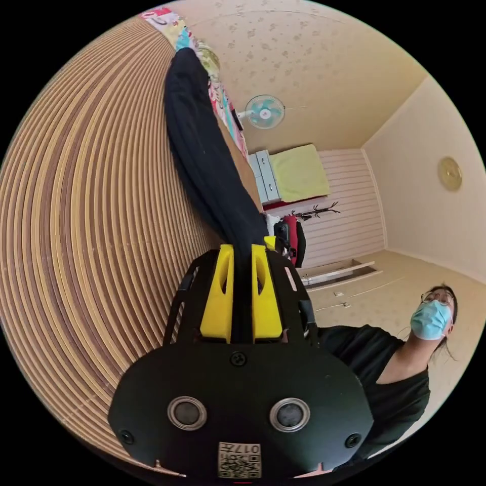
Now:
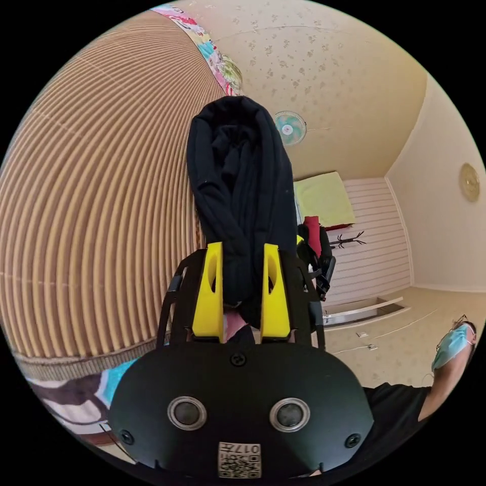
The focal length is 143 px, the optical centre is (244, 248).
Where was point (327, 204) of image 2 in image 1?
[302, 177]
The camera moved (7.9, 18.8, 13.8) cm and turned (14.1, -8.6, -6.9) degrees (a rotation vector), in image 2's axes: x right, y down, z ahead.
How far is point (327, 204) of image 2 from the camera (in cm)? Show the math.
In image 1: (302, 177)
Lens distortion: too large to triangulate
Depth ≈ 213.3 cm
